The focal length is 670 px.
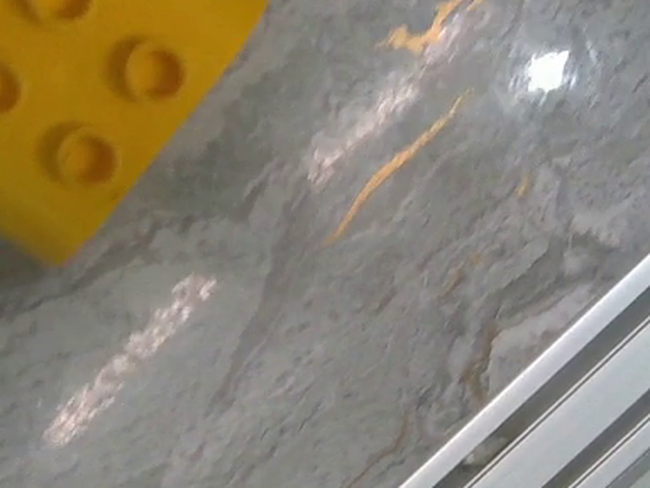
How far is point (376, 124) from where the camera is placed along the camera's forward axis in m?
0.14

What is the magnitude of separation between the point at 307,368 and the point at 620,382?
9.2 cm

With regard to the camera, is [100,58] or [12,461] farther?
[12,461]

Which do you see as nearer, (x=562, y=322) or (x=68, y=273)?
(x=68, y=273)

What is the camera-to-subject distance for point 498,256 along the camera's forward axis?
155 millimetres

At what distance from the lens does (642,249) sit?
6.63 inches

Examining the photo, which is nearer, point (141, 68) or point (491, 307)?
point (141, 68)

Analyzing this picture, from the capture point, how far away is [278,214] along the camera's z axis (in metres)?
0.13

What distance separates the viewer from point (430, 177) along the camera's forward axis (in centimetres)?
14.2

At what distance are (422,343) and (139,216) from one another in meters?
0.07

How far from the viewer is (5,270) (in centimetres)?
12.0

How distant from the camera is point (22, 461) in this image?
5.22 inches

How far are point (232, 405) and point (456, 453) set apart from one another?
0.06 metres

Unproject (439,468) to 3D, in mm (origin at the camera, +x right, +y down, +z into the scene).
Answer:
(30, 59, 172)

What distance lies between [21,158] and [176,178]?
33mm

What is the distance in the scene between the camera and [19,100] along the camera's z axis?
0.302ft

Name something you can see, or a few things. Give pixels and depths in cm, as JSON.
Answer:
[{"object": "yellow brick", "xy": [71, 68], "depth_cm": 9.5}]

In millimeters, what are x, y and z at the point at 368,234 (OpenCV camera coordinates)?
(9, -2, 142)
